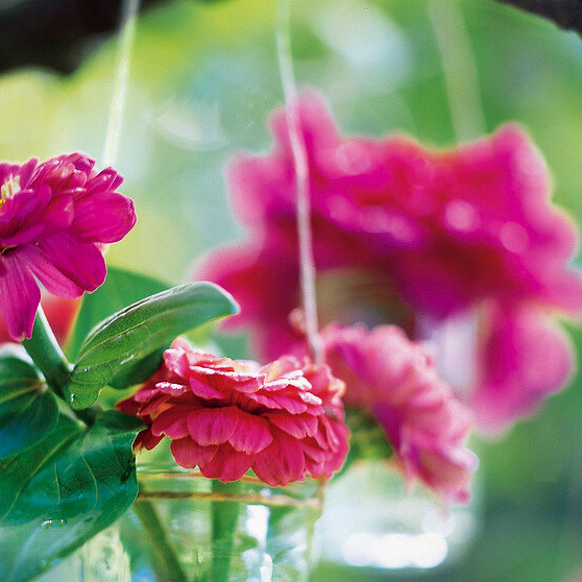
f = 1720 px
Query: Tell me the distance from the viewpoint to pixel [267, 574].
a: 33.7 centimetres
b: 59.1 centimetres
Result: b
Query: please estimate depth for the jar rim located at [232, 489]
a: 28.3 centimetres
b: 115.5 centimetres
c: 57.2 centimetres
Result: c
Query: Need depth of pixel [26, 40] from the camera.
a: 37.8 centimetres
b: 78.3 centimetres
Result: b
Query: What's the z-distance of pixel [347, 272] from the camera?
a: 78.6 centimetres
b: 16.8 centimetres
c: 36.3 centimetres
d: 170.1 centimetres
Result: a
Query: Kindly provide the distance between the jar rim located at [232, 489] and pixel [347, 272].
a: 36.2 centimetres
b: 23.3 centimetres
Result: b
Query: From pixel [108, 563], how far is pixel [267, 574]?
a: 2.3 centimetres
b: 5.4 centimetres
c: 3.5 centimetres
Result: b
